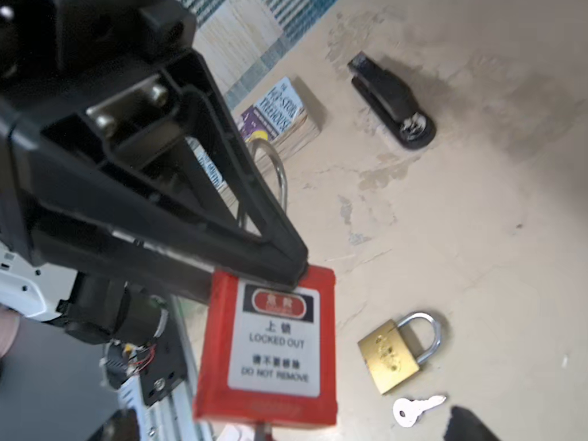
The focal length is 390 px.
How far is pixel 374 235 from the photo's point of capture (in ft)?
1.356

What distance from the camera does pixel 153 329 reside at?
510 millimetres

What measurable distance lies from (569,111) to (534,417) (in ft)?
0.821

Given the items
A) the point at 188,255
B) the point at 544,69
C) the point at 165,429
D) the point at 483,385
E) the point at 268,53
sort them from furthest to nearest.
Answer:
the point at 268,53, the point at 165,429, the point at 544,69, the point at 483,385, the point at 188,255

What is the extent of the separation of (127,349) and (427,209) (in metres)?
0.416

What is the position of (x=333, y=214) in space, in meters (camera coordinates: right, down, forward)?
(0.046, -0.007, 0.455)

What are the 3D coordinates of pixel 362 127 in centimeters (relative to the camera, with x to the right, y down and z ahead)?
(8.6, -11.0, 48.7)

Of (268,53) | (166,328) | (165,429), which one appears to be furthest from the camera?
(268,53)

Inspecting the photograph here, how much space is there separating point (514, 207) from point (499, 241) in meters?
0.033

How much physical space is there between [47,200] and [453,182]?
0.363 m

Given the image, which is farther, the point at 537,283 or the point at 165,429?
the point at 165,429

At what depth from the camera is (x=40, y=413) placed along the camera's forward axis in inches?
23.73

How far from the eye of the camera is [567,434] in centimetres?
26.7

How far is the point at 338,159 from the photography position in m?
0.487

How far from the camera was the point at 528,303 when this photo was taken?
12.22 inches

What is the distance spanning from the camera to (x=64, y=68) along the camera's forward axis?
0.343 feet

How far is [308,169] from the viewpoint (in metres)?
0.510

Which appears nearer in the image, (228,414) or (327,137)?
(228,414)

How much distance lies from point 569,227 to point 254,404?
319 millimetres

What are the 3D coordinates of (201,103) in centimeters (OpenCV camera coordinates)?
(-3.1, -3.7, 13.1)

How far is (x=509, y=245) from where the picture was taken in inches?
13.23

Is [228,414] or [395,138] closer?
[228,414]

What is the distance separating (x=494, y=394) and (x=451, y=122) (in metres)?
0.254
